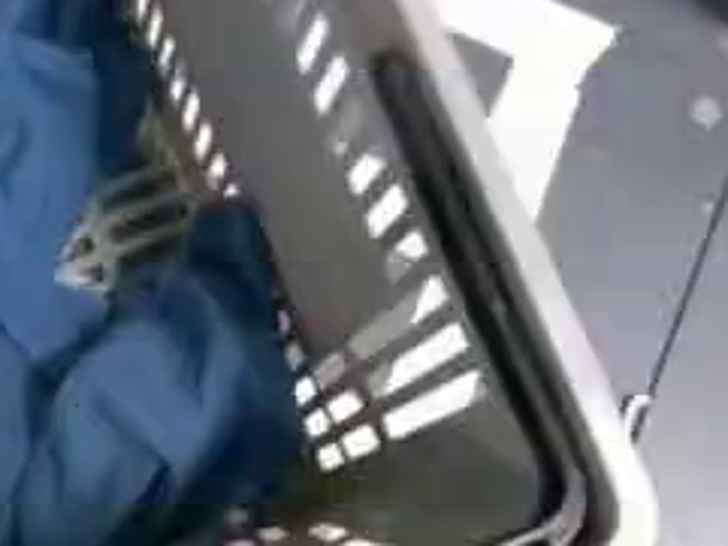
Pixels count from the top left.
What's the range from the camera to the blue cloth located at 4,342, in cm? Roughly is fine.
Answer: Roughly 50 centimetres.
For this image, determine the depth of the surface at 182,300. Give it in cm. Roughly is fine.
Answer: Around 49 centimetres.
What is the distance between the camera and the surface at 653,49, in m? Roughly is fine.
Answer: The depth is 0.69 metres.
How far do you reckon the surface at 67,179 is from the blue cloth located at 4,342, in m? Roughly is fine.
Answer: It comes to 0.10 metres.
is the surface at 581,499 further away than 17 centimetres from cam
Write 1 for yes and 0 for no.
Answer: 1
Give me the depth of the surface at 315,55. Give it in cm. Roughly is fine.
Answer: Somewhere near 41 centimetres.
